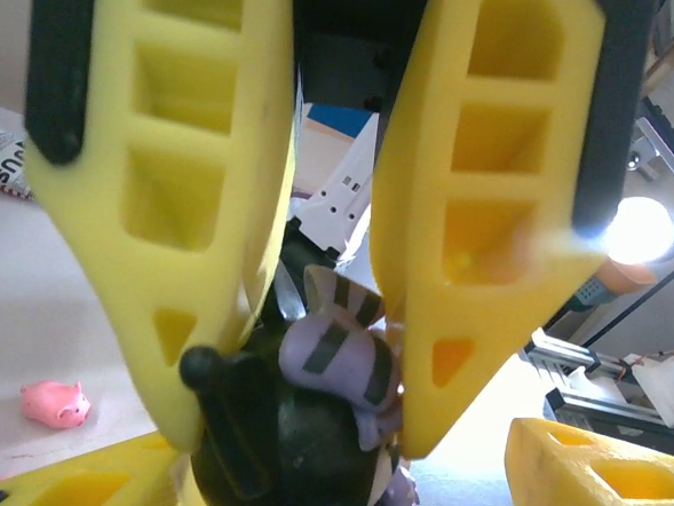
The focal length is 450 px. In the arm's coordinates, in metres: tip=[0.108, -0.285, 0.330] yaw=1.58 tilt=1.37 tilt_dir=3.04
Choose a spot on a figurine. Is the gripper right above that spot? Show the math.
Figurine: at (60, 405)
Going straight down, the gripper lands at: (363, 441)
Error right in the image ≈ -0.111 m
Error up in the image ≈ 0.152 m
Image right, in the arm's axes = (cos(yaw), sin(yaw)) = (cos(1.58), sin(1.58)) = (-0.009, 1.000)
Image up, in the arm's axes = (-sin(yaw), cos(yaw)) = (-1.000, -0.009)
Move = error right × image right + error up × image up = -0.111 × (-0.009, 1.000) + 0.152 × (-1.000, -0.009) = (-0.151, -0.112) m
New position = tip + move = (0.108, -0.285) + (-0.151, -0.112) = (-0.043, -0.397) m
Length of the move = √((-0.151)² + (-0.112)²) = 0.188 m
Lined up (within 0.02 m)? 0.188 ≥ 0.02, so no
